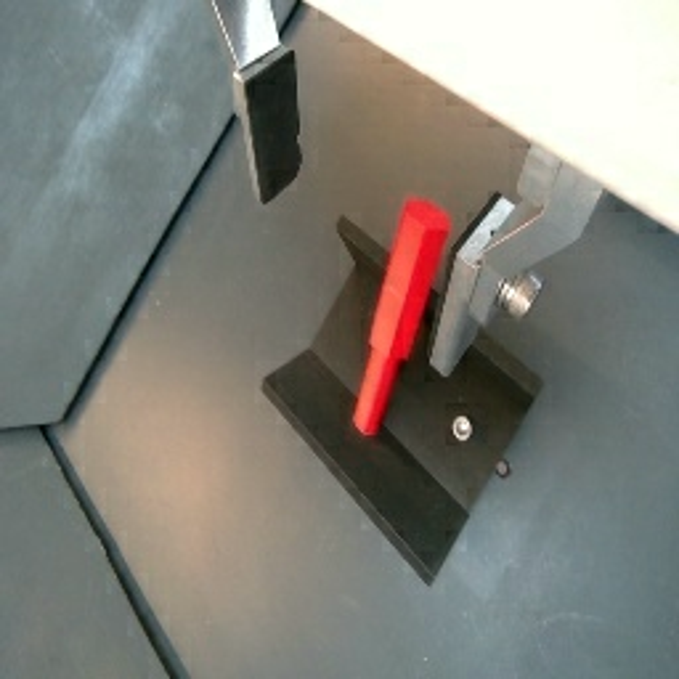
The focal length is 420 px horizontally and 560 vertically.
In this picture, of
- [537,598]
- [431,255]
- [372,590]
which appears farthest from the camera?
[372,590]

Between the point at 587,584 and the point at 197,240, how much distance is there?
29.8 cm

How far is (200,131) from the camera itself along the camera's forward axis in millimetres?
319

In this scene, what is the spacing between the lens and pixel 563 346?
0.223 metres

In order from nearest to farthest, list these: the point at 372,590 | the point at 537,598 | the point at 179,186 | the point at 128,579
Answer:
the point at 537,598 < the point at 372,590 < the point at 128,579 < the point at 179,186

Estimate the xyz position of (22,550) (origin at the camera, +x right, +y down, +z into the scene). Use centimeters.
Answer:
(-21.1, 10.8, 28.0)

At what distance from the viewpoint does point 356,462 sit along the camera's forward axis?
21.8 cm

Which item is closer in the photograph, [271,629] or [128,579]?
[271,629]

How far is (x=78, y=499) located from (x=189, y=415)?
10.9cm

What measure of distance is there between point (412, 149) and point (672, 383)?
17.5 cm

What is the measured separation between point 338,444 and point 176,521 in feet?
0.447

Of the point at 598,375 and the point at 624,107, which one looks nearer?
the point at 624,107

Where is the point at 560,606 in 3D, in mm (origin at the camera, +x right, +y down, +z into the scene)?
(113, 99, 202)

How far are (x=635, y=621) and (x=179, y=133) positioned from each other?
14.16 inches

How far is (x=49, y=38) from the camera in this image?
0.930 ft

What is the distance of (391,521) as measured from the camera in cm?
20.2

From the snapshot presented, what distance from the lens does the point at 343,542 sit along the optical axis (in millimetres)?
243

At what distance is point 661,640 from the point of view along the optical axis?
0.188 m

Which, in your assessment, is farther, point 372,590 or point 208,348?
point 208,348

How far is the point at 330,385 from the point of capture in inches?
9.79

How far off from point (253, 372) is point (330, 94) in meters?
0.163

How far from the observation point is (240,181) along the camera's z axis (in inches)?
12.48

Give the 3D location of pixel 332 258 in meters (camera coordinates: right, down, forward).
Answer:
(0.001, -0.041, 0.279)
